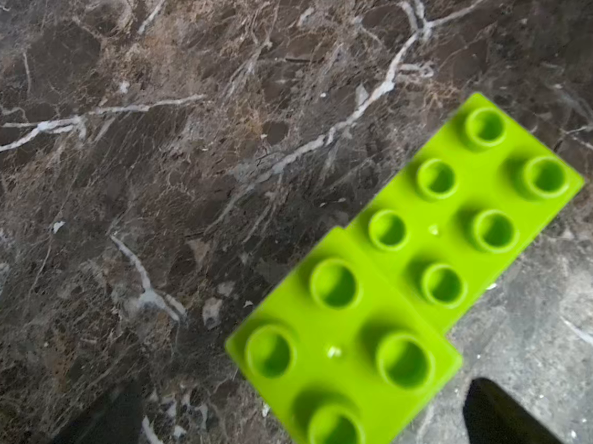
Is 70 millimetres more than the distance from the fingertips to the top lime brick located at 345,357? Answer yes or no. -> yes
